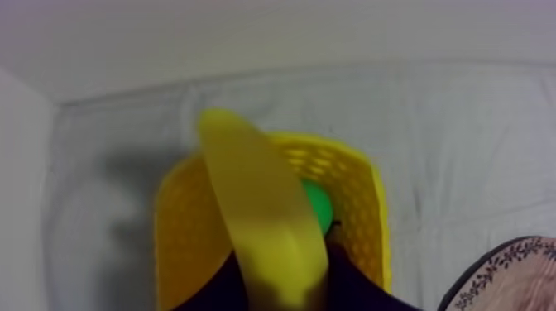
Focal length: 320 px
Prompt: which one is more distant point (99, 234) or the yellow basket near (363, 224)
Return JSON.
Response: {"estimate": "point (99, 234)"}

Prompt: What is the depth value of point (179, 184) in centimeters? Return JSON.
Response: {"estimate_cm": 27.6}

Prompt: From point (179, 184), how far is the yellow basket near (363, 224) in centimeters? Return JSON.
Response: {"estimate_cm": 16.7}

